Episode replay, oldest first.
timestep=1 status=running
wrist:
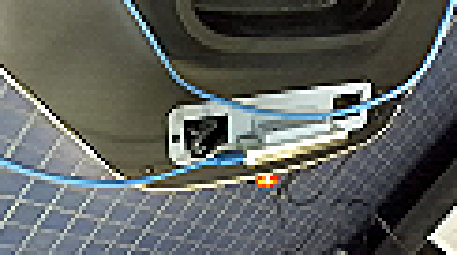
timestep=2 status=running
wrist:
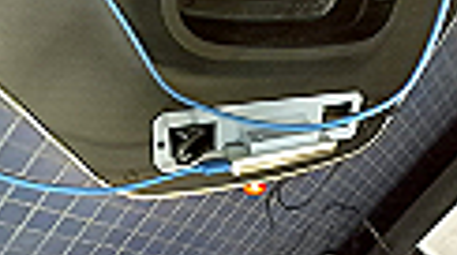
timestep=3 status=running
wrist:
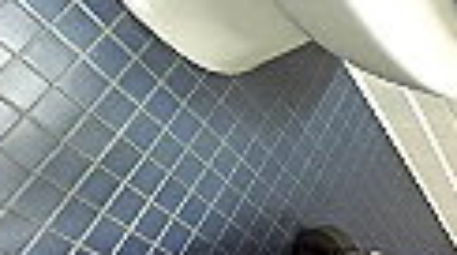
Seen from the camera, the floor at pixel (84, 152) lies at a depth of 19 inches.
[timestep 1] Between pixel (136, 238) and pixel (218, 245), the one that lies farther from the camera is pixel (218, 245).
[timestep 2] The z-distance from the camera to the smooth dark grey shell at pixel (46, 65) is 9 inches.
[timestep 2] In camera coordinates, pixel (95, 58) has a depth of 9 inches.
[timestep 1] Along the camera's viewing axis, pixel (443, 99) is 41 inches out.
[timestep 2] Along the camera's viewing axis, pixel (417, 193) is 49 inches out.
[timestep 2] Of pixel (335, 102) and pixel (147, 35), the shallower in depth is pixel (147, 35).
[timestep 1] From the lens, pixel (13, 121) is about 22 inches away.
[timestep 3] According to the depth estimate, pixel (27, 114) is 18 inches from the camera.
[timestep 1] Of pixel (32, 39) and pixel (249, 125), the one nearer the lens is pixel (32, 39).
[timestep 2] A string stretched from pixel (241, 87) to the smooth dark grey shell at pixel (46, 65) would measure 6 inches.
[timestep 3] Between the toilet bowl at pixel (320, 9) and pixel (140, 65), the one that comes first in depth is the toilet bowl at pixel (320, 9).
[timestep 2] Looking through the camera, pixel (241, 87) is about 11 inches away.
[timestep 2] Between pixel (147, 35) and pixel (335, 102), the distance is 8 inches.
